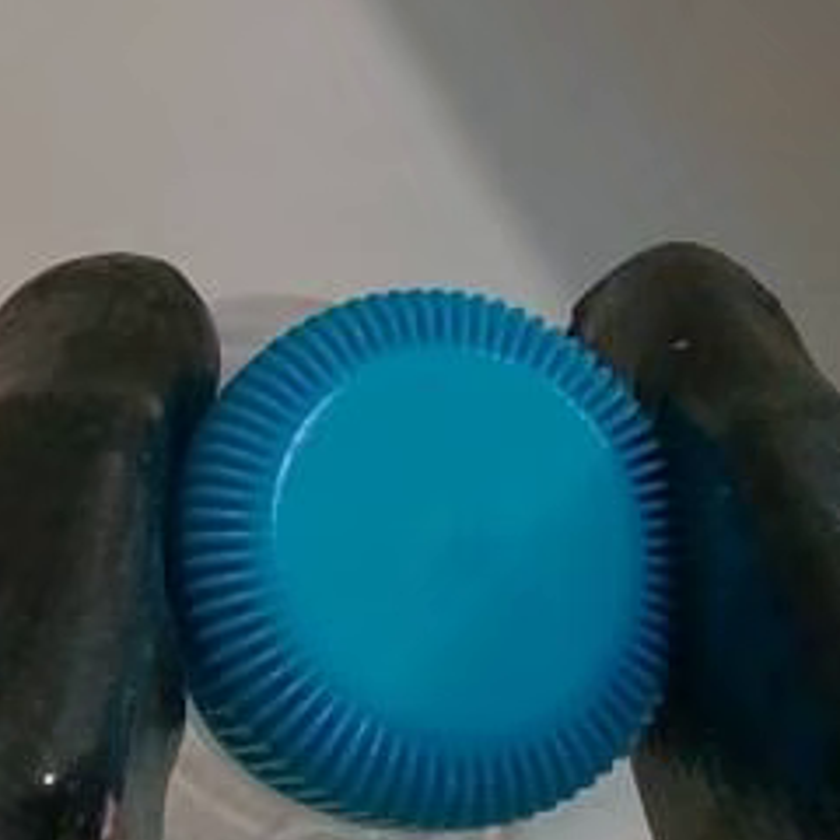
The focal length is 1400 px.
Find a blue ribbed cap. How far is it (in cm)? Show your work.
Location: (421, 551)
Opposite edges: (418, 292), (418, 824)
Apparent span = 824 - 292 = 532 px
Physical span: about 2.9 cm
Distance = focal length * physical span / apparent span = 1400 * 2.9 / 532 = 7.6 cm
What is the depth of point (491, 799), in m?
0.074
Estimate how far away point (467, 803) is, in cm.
7.4
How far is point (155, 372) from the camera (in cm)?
8.1
